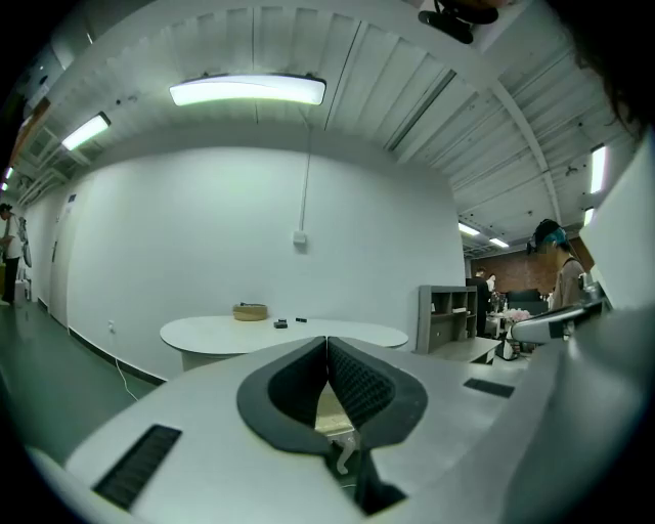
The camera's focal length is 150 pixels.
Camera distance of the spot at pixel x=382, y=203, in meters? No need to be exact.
1.41 meters or so.

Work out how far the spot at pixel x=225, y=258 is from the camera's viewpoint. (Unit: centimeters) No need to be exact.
I'd say 101 centimeters.

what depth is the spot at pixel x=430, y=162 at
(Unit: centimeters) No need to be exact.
Roughly 175 centimeters from the viewpoint.

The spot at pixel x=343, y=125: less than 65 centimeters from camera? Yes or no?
No.

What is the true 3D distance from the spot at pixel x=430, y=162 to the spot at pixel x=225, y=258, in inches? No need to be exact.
Around 107 inches.

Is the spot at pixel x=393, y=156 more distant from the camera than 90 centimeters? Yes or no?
Yes.

